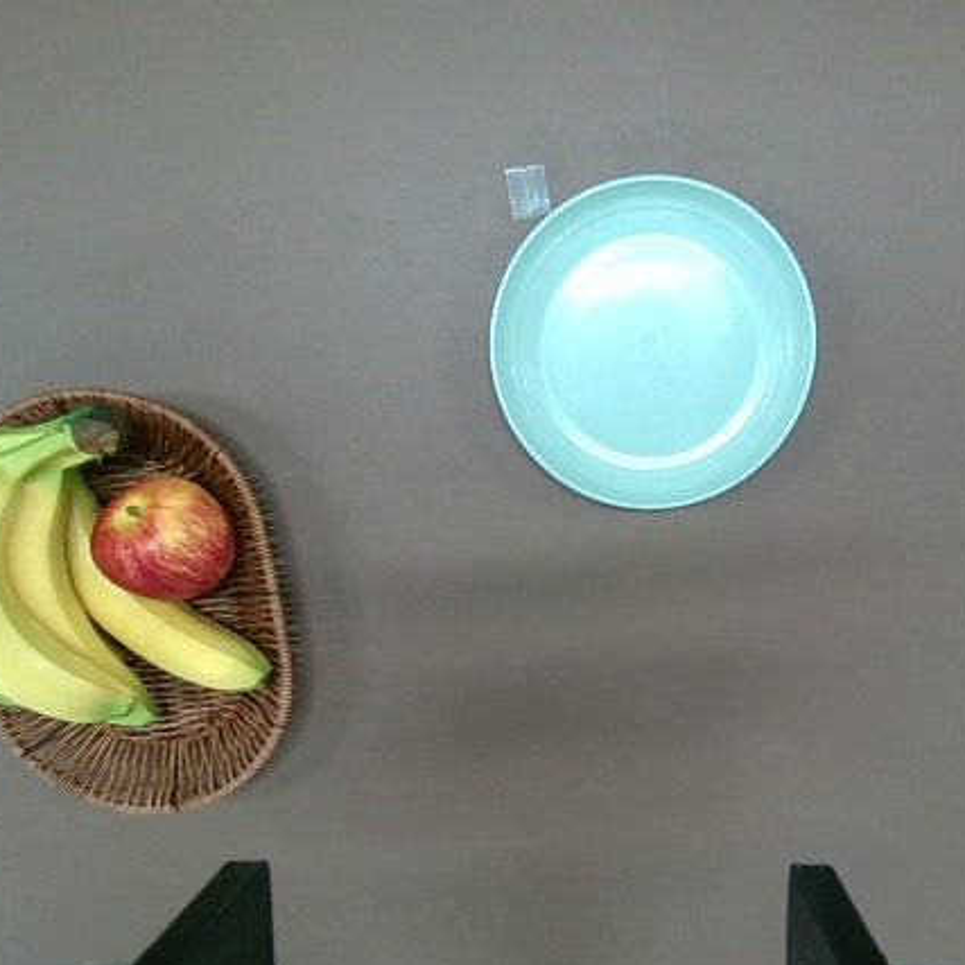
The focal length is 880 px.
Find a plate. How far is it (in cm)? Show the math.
Pixel: (654, 322)
Endpoints: (654, 177), (654, 509)
Span in pixels = 509 - 177 = 332 px
Physical span: about 19.9 cm
Depth = focal length * physical span / span in pixels = 880 * 19.9 / 332 = 52.7 cm
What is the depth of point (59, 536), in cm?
50.8
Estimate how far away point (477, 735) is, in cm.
60.3
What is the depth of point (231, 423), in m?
0.557
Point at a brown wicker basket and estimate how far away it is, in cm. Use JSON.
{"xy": [211, 740], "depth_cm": 59.1}
